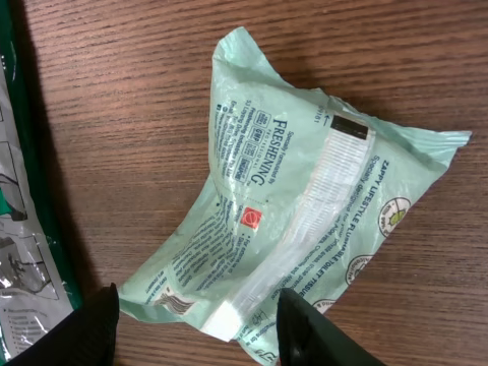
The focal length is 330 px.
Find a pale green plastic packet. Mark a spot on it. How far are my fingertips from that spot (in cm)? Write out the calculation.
Where the fingertips would meet: pixel (196, 303), depth ≈ 9.5 cm
Pale green plastic packet: pixel (323, 173), depth ≈ 9.3 cm
Forward = object depth - fingertip depth = 9.3 - 9.5 = -0.2 cm
Right of the fingertips ≈ 3.6 cm
Down from the fingertips ≈ -3.7 cm
Total distance = √(forward² + right² + down²) = √((-0.2)² + 3.6² + (-3.7)²) = 5.2 cm
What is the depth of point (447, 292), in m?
0.133
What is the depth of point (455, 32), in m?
0.107
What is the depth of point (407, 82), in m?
0.115
